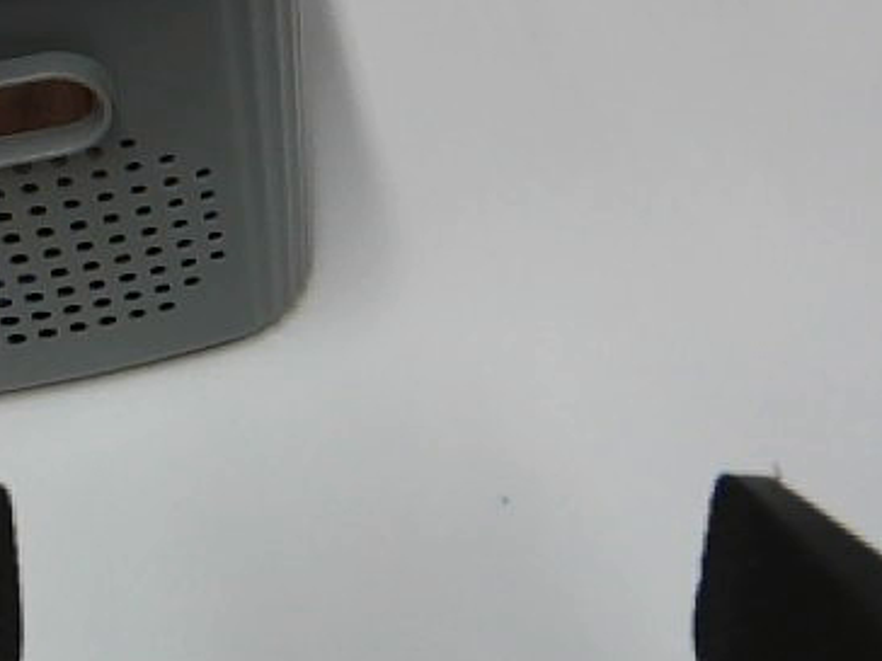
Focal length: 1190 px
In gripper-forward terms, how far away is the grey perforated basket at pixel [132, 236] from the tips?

25.9 cm

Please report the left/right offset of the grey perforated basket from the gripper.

6.8 cm to the left

